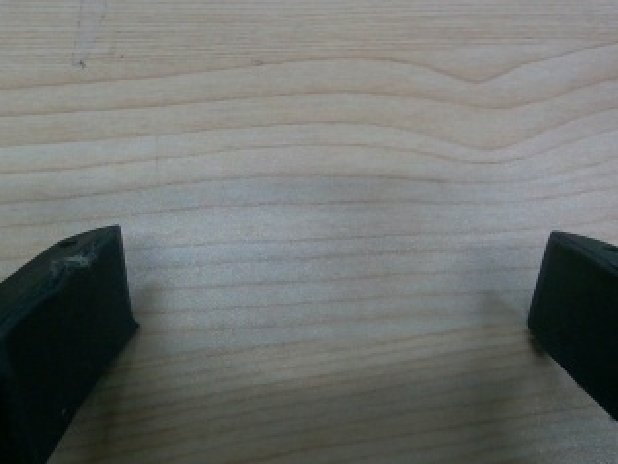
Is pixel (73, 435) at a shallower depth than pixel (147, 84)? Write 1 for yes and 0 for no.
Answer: 1
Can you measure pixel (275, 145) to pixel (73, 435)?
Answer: About 3.3 in apart.
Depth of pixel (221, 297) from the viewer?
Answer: It's 4.0 in away.
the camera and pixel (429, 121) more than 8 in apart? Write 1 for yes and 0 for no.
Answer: 0
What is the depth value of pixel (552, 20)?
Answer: Roughly 5.7 in.
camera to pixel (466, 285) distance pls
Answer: About 4.1 in.
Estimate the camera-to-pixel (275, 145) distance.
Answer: 4.7 in or so.
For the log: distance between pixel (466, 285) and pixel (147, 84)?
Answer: Roughly 4.2 in.
